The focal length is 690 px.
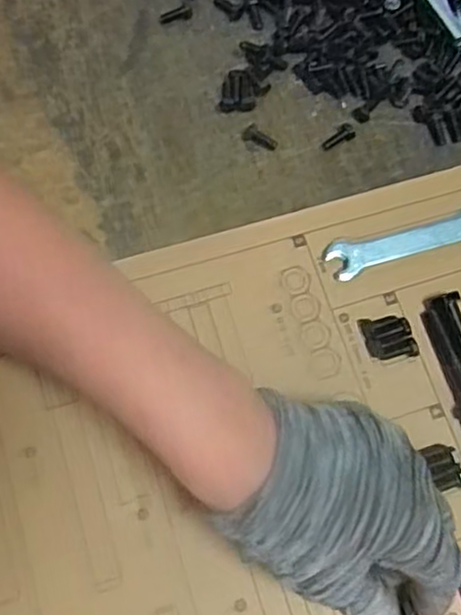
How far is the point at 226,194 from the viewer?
389 mm

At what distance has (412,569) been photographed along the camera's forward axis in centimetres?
28.9

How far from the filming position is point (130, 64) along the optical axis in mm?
398

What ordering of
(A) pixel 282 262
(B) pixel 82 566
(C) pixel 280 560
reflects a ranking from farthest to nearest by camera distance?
(A) pixel 282 262 > (B) pixel 82 566 > (C) pixel 280 560

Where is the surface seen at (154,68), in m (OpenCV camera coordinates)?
(-0.046, -0.142, 0.400)

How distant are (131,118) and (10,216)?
14.2 centimetres

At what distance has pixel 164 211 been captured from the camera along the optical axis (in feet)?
1.266

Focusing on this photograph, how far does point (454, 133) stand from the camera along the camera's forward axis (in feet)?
1.309

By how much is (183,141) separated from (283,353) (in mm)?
135

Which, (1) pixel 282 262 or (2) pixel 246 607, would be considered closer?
(2) pixel 246 607

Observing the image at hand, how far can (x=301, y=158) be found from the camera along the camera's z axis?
0.395 meters

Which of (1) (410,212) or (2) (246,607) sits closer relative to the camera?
(2) (246,607)

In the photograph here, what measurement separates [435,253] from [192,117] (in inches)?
6.28

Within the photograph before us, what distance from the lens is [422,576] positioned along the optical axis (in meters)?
0.292

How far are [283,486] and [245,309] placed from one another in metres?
0.114

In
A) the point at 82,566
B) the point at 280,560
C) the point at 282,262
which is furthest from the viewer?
the point at 282,262

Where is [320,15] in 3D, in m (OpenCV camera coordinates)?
(0.054, -0.177, 0.402)

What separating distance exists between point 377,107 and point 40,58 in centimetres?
20.1

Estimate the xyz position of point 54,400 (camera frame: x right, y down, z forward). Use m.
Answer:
(-0.089, 0.046, 0.352)

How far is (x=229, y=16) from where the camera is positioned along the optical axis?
0.403 meters

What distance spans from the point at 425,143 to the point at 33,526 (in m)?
0.295

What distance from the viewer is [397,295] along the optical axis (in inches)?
14.82

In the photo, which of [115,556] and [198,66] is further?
[198,66]
